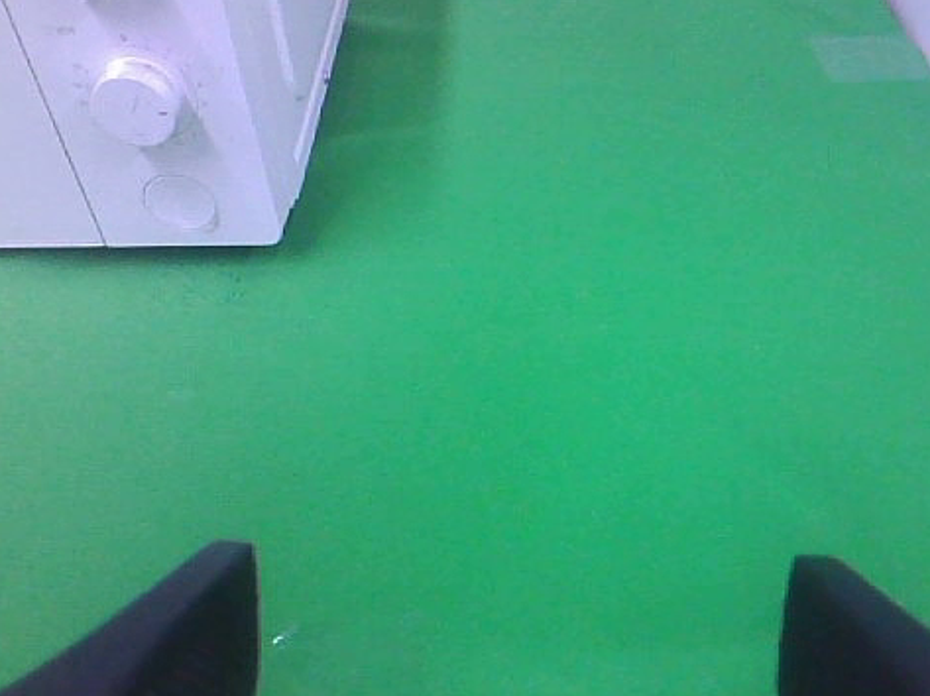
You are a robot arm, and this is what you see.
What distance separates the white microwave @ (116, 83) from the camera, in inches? It's about 16.9 in away.
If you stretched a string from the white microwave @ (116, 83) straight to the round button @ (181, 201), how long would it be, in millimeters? The distance is about 76 mm.
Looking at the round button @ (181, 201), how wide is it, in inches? Probably around 1.4 in.
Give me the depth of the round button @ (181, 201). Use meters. Roughly 0.494 m.
